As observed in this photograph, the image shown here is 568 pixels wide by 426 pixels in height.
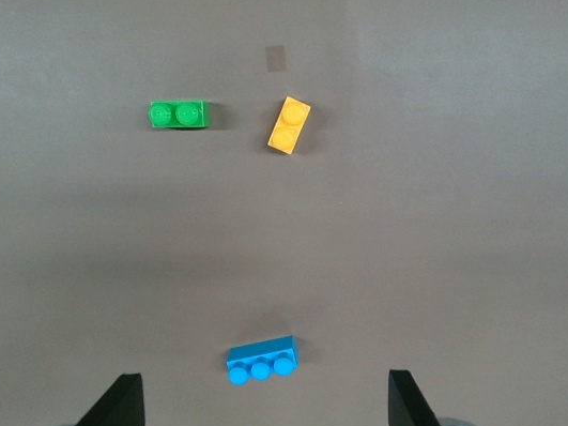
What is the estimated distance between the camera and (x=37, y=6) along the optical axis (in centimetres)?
51.7

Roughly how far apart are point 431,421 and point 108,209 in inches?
21.17

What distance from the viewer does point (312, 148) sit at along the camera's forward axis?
1.779 feet

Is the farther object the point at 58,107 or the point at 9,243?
the point at 9,243

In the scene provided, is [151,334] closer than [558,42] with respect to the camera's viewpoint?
No

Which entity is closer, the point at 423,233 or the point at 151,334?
the point at 423,233

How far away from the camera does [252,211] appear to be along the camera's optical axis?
56.2 cm

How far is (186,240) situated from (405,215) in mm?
301

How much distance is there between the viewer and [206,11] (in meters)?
0.512

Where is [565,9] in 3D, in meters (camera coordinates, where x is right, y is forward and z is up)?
(0.342, 0.498, 0.248)

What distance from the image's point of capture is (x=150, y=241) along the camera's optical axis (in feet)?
1.885

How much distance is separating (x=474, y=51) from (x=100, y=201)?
20.57 inches

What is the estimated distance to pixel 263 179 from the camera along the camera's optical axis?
55.3 cm

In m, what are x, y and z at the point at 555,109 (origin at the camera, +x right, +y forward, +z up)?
(0.348, 0.521, 0.132)

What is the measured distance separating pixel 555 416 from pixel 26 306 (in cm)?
81.1

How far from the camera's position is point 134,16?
1.693 ft

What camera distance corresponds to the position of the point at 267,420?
0.630 meters
